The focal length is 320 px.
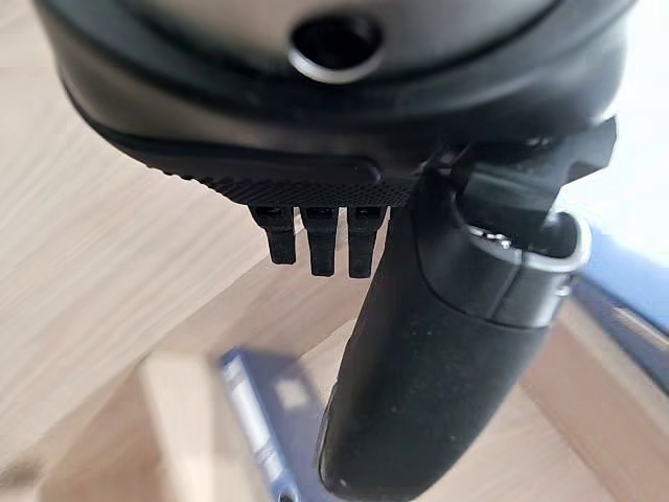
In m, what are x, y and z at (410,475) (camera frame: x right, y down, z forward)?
(0.016, 0.055, 0.082)

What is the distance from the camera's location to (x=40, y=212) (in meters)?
0.26

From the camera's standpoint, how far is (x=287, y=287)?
0.42 meters

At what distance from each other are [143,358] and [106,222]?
18.2cm

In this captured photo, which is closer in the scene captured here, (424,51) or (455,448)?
(424,51)

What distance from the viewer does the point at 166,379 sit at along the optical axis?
35.3cm

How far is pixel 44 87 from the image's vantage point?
0.21 meters

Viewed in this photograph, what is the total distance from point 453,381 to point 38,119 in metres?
0.32

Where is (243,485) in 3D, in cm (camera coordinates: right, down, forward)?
(-11.7, 24.8, 35.2)

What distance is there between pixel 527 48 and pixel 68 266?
37.8 cm

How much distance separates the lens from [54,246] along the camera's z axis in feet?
0.91

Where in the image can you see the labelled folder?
[261, 419]

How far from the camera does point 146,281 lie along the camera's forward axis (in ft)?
1.09

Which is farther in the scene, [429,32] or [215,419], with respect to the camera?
[215,419]

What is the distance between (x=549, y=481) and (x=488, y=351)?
56.7cm

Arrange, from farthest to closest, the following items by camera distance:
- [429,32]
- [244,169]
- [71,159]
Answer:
[71,159], [244,169], [429,32]

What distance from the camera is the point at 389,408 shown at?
7.4 centimetres

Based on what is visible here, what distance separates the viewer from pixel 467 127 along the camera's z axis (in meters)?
0.05
